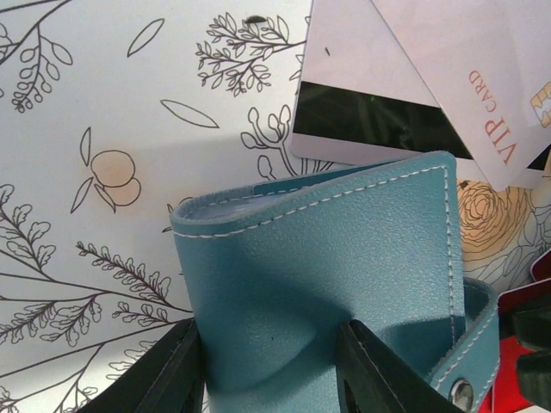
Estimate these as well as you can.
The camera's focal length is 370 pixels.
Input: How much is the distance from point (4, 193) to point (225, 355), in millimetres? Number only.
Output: 60
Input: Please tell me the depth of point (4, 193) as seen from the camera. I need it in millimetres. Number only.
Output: 79
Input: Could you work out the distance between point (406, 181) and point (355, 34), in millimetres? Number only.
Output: 38
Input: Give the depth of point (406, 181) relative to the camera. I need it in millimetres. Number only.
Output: 87
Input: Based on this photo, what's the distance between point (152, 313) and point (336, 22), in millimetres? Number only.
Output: 86
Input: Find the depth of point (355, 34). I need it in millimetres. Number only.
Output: 92
